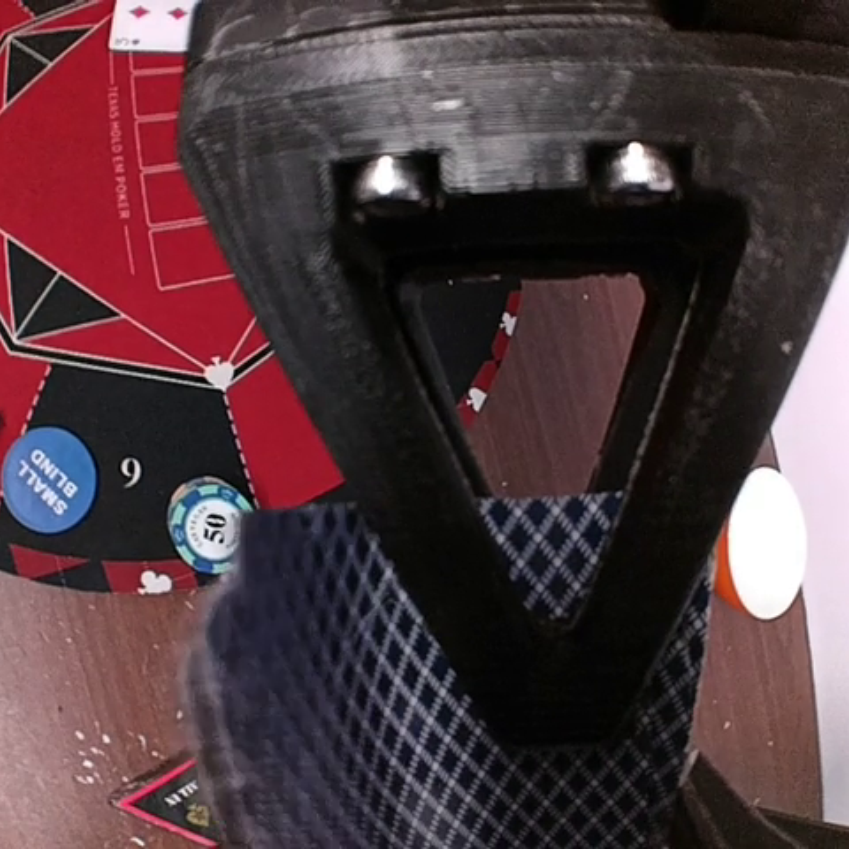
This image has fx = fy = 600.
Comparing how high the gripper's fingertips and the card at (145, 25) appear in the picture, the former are lower.
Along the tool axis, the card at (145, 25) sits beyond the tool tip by 29.0 cm.
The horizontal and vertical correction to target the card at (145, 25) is 21.7 cm to the left and 20.5 cm up.
